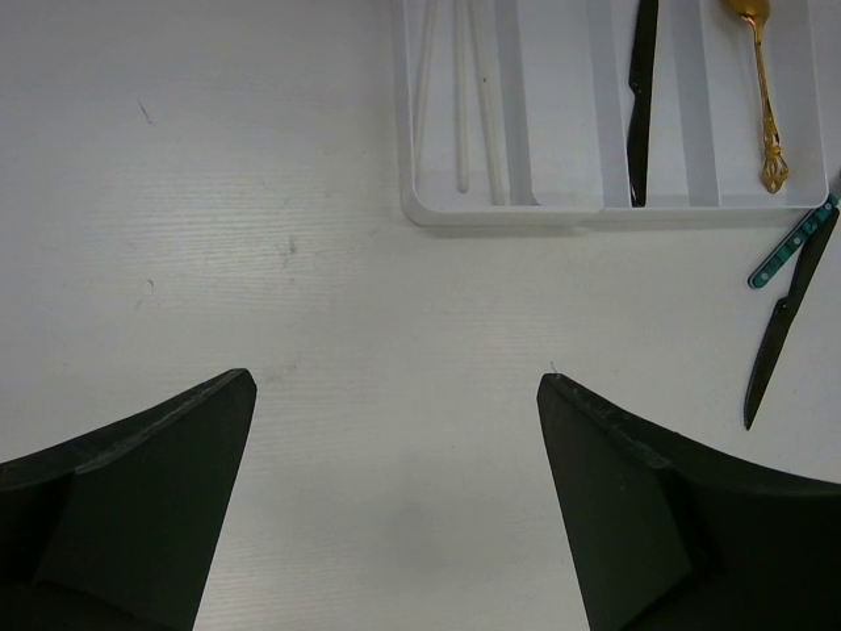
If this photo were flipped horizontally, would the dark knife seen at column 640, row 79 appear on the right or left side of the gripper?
Left
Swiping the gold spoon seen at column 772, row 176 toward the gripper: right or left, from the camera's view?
Left
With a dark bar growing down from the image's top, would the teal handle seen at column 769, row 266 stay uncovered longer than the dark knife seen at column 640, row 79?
Yes
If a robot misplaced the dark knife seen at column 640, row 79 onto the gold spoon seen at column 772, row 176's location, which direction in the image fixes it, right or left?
Left
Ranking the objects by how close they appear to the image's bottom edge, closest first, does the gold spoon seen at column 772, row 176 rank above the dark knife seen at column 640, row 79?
Yes
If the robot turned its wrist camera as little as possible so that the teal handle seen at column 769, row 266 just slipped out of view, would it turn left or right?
Left
